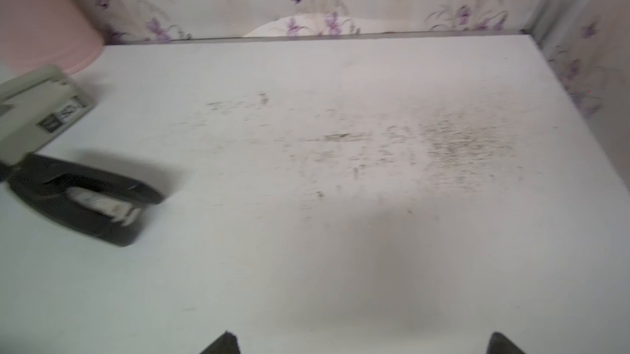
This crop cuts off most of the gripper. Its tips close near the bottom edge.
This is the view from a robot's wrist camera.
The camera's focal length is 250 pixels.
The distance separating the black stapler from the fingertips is 0.235 m.
